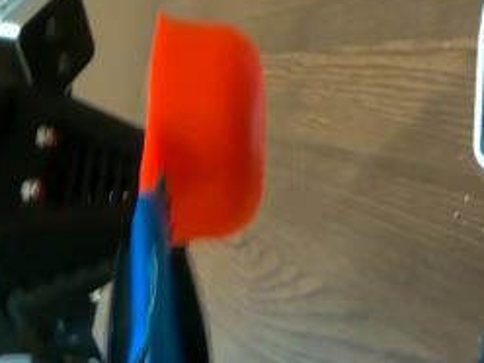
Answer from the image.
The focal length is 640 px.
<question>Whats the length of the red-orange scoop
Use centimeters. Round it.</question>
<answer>At full length, the red-orange scoop measures close to 5 centimeters.</answer>
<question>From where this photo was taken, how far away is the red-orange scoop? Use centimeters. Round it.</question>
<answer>From the lens, the red-orange scoop is about 15 centimeters away.</answer>
